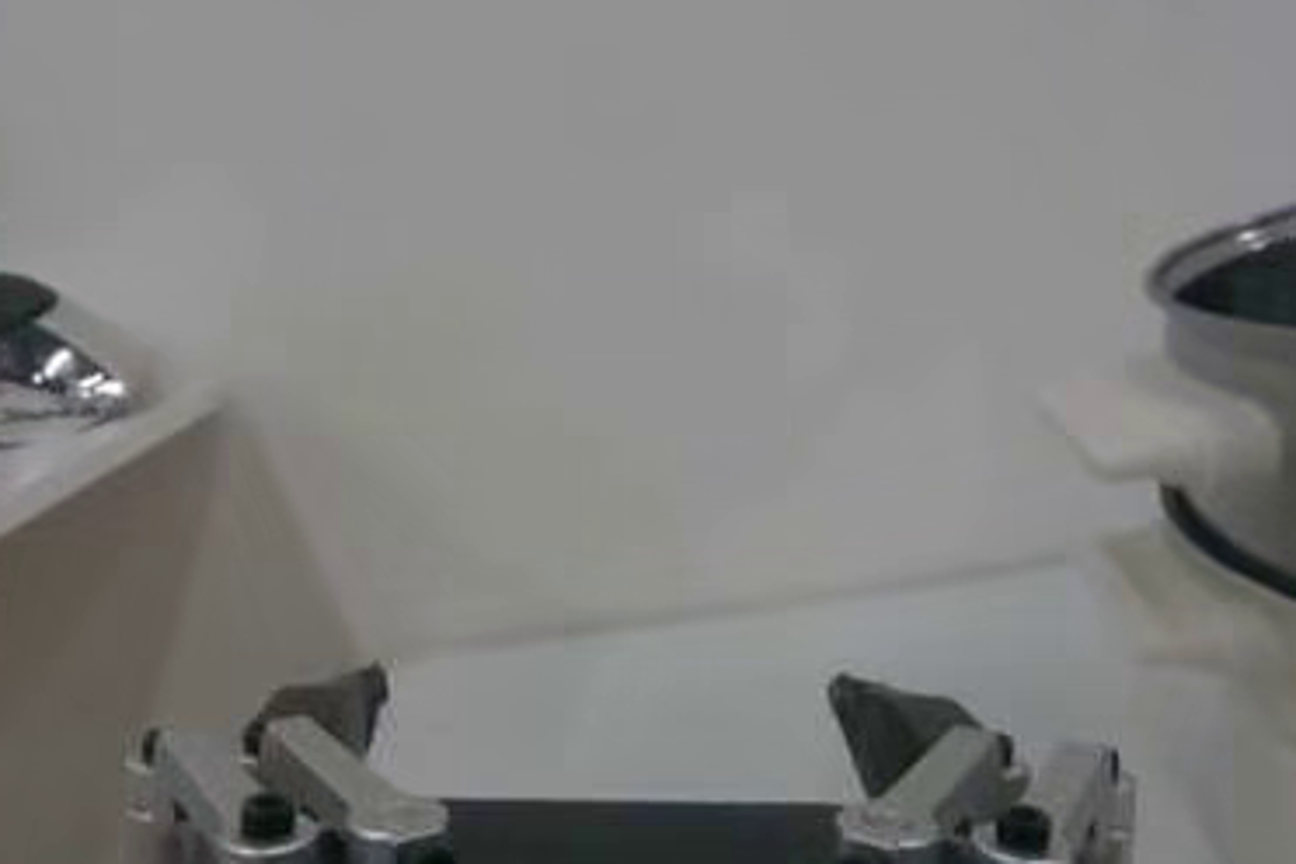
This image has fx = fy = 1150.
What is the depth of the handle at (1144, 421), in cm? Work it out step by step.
True size ≈ 5.8 cm
Endpoints: (1053, 421), (1273, 421)
Size in the image = 1273 - 1053 = 220 px
Distance = focal length · true size / size in the image = 1150 · 5.8 / 220 = 30.3 cm
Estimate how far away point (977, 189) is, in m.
0.637
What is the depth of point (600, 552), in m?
0.716
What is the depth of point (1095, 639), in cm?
57.6
